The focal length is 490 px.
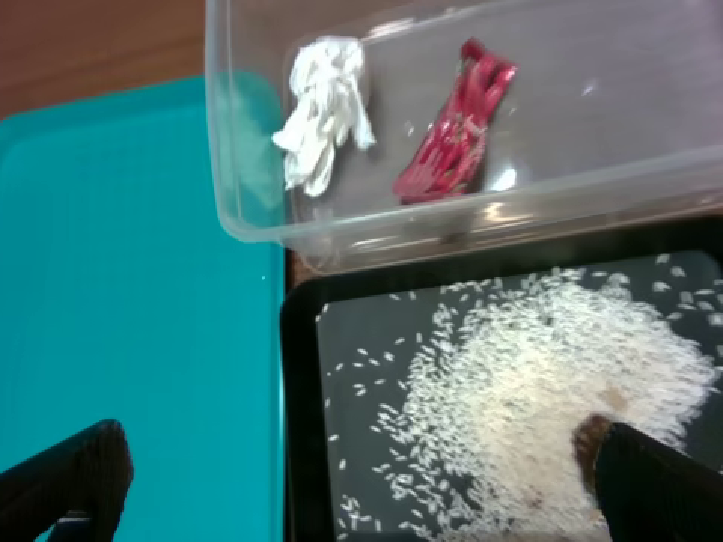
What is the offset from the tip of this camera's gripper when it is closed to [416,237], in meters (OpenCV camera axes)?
(0.035, -0.056, 0.212)

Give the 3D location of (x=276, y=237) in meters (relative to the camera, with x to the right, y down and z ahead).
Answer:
(-0.043, -0.017, 0.248)

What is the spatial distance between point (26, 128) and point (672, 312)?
53.2cm

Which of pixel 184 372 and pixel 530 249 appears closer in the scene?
pixel 530 249

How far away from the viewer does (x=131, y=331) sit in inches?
14.79

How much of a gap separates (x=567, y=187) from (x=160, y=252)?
30.0 cm

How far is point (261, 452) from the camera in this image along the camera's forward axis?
331mm

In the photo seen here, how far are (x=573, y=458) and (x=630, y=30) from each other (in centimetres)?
27.4

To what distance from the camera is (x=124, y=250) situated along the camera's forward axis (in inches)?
15.44

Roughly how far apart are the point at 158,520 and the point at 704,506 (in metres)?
0.362

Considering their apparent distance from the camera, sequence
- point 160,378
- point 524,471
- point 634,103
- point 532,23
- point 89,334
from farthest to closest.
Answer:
1. point 89,334
2. point 160,378
3. point 532,23
4. point 634,103
5. point 524,471

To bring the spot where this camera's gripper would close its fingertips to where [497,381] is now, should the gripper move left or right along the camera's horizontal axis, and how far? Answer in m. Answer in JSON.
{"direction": "right", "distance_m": 0.083}

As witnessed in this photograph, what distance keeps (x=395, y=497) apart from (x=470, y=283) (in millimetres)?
141

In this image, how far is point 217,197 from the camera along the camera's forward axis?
0.253 m

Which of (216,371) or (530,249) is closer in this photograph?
(530,249)

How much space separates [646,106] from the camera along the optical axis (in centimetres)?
30.7

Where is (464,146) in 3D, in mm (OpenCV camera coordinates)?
(65, -79, 310)

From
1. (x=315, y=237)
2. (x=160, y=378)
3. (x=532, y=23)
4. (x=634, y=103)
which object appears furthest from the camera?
(x=160, y=378)

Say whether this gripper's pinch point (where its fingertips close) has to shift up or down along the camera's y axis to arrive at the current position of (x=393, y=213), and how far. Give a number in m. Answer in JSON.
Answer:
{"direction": "up", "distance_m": 0.062}

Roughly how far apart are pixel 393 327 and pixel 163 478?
0.197m

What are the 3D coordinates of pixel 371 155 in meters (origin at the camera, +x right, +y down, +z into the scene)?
(0.007, -0.082, 0.348)

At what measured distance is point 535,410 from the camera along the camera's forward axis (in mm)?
288

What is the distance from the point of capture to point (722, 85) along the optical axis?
29.8cm

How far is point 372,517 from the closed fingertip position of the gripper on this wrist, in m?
0.240

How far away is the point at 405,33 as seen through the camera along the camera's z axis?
0.362 meters

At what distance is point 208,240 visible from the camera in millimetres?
374

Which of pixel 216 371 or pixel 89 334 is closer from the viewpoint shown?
pixel 216 371
